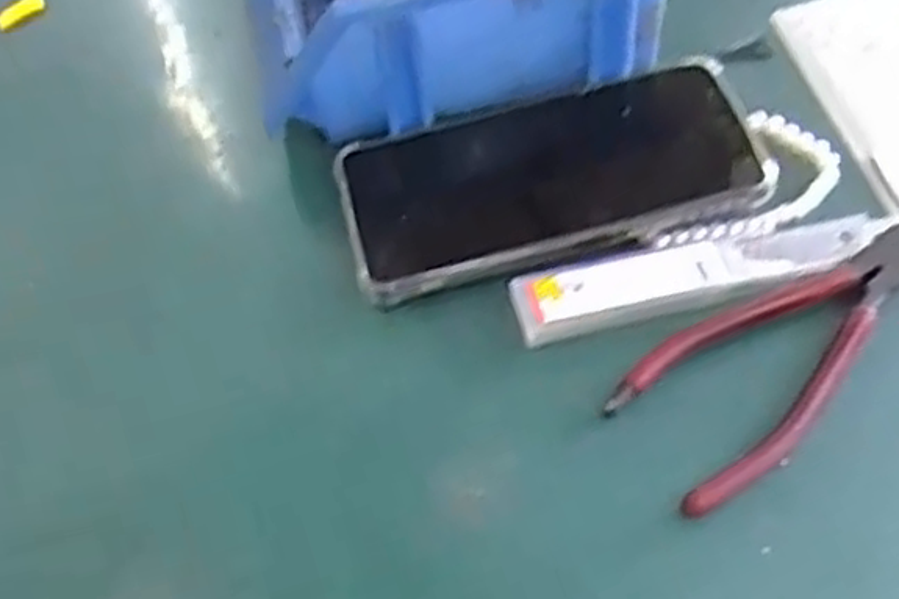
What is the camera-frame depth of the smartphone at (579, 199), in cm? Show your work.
Opposite edges: (349, 232), (750, 131)
Actual size across the view: about 16.7 cm
Size in the image = sqrt((750 - 349)^2 + (232 - 131)^2) = 414 px
Focal length: about 1010 px
Depth = focal length * actual size / size in the image = 1010 * 16.7 / 414 = 40.7 cm
